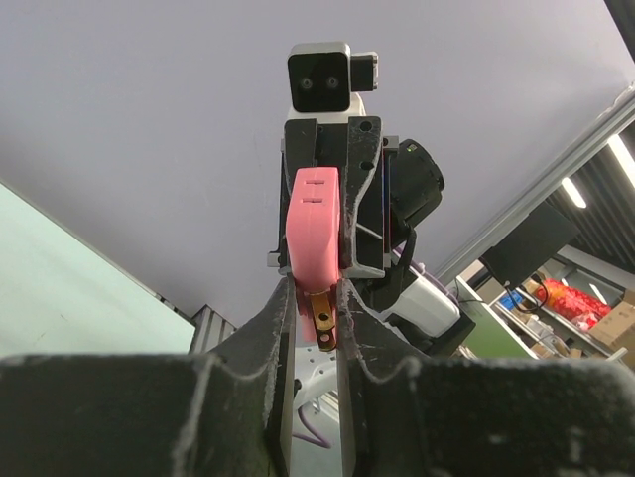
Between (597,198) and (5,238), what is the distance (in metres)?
3.987

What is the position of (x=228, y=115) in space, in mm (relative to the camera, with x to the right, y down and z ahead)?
(-155, -211, 649)

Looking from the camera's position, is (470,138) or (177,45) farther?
(470,138)

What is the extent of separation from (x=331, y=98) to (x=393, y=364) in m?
0.233

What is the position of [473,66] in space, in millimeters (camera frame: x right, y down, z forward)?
(270, -310, 681)

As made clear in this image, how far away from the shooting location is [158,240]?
702 millimetres

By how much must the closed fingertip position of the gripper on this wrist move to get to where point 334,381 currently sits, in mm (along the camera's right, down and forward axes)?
(20, 162, 350)

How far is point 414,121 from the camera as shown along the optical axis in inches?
27.49

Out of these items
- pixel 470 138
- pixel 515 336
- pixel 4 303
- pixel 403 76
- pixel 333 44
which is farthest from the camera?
pixel 515 336

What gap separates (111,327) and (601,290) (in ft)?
14.237

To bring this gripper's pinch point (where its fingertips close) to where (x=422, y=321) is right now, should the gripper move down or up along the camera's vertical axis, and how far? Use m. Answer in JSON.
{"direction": "down", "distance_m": 0.085}

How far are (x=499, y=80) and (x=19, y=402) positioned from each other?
2.661ft

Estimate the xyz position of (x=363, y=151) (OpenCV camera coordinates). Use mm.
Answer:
(26, -54, 234)

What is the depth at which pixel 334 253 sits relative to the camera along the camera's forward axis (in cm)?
13.8

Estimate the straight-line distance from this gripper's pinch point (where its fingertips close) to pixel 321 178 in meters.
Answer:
0.043

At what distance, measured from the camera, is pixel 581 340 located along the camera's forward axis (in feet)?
10.500

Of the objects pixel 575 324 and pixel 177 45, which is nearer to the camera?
pixel 177 45

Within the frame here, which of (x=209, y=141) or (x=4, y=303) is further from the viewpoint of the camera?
(x=209, y=141)

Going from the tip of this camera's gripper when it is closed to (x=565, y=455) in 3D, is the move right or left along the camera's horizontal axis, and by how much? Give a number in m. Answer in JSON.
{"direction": "right", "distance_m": 0.020}

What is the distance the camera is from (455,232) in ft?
2.600

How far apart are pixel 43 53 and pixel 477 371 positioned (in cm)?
75.6

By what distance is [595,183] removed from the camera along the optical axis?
3.213 m

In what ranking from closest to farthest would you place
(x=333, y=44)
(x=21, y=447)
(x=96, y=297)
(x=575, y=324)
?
(x=21, y=447) → (x=333, y=44) → (x=96, y=297) → (x=575, y=324)

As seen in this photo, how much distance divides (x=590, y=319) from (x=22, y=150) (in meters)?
3.885

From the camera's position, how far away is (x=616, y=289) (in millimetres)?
3567

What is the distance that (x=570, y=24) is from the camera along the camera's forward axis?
0.682m

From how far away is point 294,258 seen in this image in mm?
136
